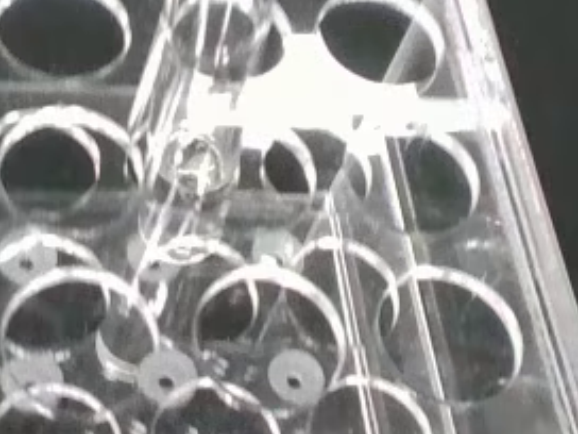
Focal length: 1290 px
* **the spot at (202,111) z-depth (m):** 0.20
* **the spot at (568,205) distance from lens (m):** 0.28
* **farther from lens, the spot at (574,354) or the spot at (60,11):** spot at (60,11)
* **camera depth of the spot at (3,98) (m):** 0.19
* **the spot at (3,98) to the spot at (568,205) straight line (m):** 0.14
